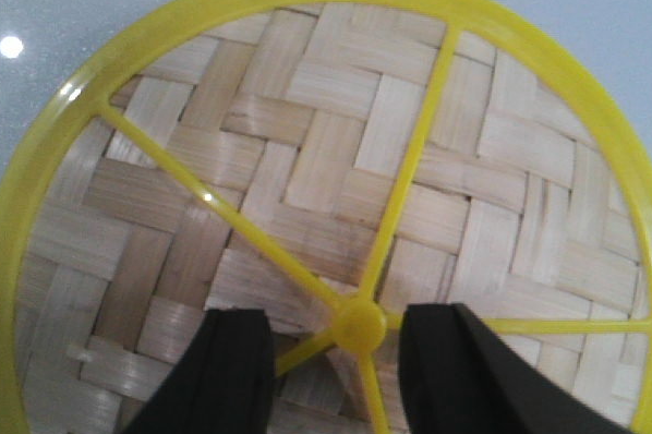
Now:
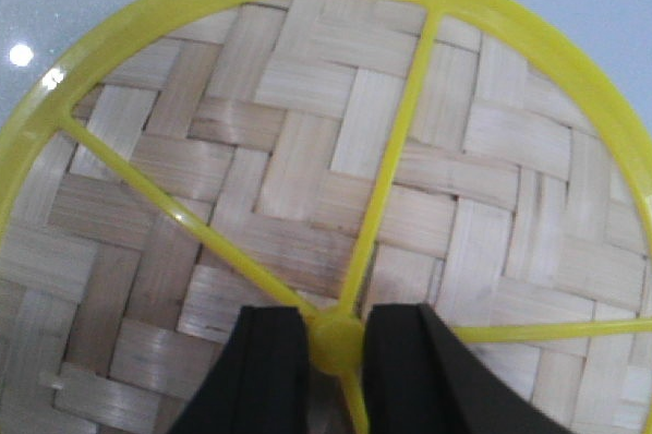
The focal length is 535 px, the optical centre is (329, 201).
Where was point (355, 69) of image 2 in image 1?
[380, 75]
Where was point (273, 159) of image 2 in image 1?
[301, 154]
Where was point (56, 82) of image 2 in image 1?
[95, 71]
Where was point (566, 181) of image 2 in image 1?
[569, 189]
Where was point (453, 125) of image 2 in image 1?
[468, 132]
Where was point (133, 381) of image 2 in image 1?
[160, 356]
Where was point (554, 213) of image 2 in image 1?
[557, 217]
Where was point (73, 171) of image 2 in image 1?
[109, 156]
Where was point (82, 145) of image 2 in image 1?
[119, 132]
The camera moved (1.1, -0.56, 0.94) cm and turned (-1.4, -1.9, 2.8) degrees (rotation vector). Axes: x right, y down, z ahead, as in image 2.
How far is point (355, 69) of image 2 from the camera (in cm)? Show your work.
In image 1: (380, 75)
Lens distortion: small
Corrected for the turn = (380, 75) rotated by (1.4, 1.9, -2.8) degrees = (392, 58)
Disparity in x = 392 − 355 = 37 px
Pixels from centre = 392 − 329 = 63 px
Depth = (focal length × move right − pixels from centre × move ahead) / disparity = (535 × 1.1 − 63 × 0.94) / 37 = (588.5 − 59.22) / 37 = 529.28 / 37 = 14.3 cm
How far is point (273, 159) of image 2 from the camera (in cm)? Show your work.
In image 1: (301, 154)
Lens distortion: small
Corrected for the turn = (301, 154) rotated by (1.4, 1.9, -2.8) degrees = (316, 142)
Disparity in x = 316 − 273 = 43 px
Pixels from centre = 316 − 329 = -13 px
Depth = (focal length × move right − pixels from centre × move ahead) / disparity = (535 × 1.1 − (-13) × 0.94) / 43 = (588.5 − (-12.22)) / 43 = 600.72 / 43 = 14.0 cm
